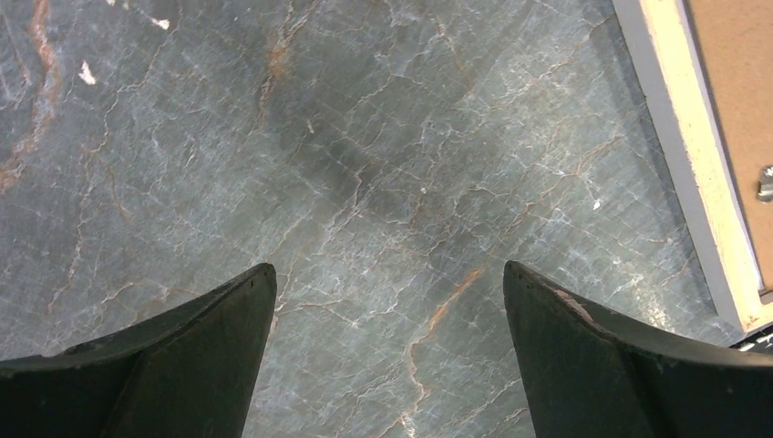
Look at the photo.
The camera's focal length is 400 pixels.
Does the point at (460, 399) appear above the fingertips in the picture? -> no
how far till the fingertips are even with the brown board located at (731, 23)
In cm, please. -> 11.9cm
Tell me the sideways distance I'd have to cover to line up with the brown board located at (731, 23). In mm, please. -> right by 173mm
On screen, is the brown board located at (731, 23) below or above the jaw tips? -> above
